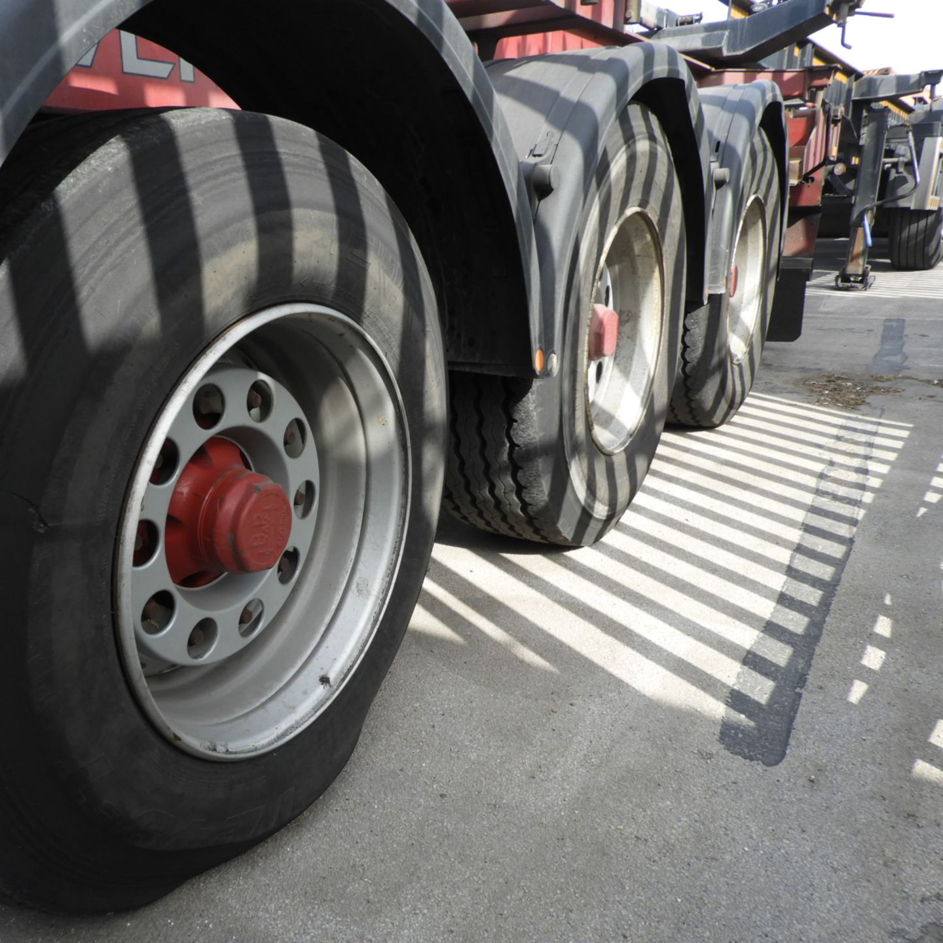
Less than 11 ft between the lens and the silver wheel rim located at (321, 561)? (yes/no) Answer: yes
Along the optical axis, what's the offset from the spot at pixel (62, 580) to the red wheel hub cap located at (224, 518), in feet? Answer: The red wheel hub cap located at (224, 518) is 0.9 ft farther back.
Quick one: depth of the spot at pixel (66, 297), in feet? Answer: It's roughly 4.6 ft from the lens.
Find the distance between the silver wheel rim located at (321, 561) and the red wheel hub cap located at (224, 518). In feet, please. Answer: They're about 1.1 ft apart.
How far into the scene is the spot at pixel (276, 2), counting from the camera, in feet? Answer: The spot at pixel (276, 2) sits about 5.7 ft away.
I want to know how far the spot at pixel (380, 591) is from the camera. In feet, please. Answer: Estimated at 6.5 ft.
Any idea how far the spot at pixel (62, 580) is from the spot at pixel (380, 591), in feet? Answer: About 2.2 ft apart.
